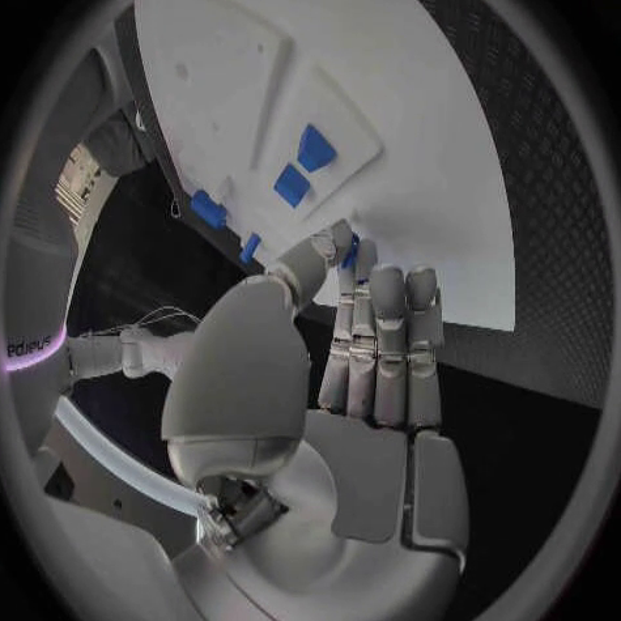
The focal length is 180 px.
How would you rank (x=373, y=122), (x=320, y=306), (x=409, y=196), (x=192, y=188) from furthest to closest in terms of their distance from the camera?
(x=320, y=306)
(x=192, y=188)
(x=409, y=196)
(x=373, y=122)

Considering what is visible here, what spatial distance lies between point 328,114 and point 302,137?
0.76 inches

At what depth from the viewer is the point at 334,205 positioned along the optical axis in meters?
0.14

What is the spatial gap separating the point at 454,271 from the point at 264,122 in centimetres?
16.3

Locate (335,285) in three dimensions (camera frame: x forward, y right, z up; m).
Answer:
(0.268, 0.038, 0.030)

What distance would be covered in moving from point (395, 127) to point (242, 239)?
31.9 cm

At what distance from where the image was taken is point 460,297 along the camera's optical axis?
0.12 metres

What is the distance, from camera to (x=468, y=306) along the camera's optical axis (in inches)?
4.80

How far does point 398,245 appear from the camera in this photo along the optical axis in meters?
0.13

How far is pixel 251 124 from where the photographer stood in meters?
0.10

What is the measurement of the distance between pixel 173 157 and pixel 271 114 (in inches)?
9.42

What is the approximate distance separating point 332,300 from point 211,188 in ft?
0.84

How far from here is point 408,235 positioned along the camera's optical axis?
0.12 m

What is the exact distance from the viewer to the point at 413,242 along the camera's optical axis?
0.12m

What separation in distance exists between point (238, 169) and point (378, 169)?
14.3 cm

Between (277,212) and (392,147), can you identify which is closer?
(392,147)

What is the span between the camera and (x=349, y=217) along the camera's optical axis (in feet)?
0.45

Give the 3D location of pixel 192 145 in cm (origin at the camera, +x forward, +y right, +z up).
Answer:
(14.8, -13.9, 15.5)

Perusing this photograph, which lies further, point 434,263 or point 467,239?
point 434,263

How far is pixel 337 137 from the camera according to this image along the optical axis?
3.08 inches

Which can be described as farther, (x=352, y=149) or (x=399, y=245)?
(x=399, y=245)

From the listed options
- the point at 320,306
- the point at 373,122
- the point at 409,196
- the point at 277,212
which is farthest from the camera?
the point at 320,306

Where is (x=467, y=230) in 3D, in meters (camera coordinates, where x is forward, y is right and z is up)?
(0.078, 0.095, 0.039)
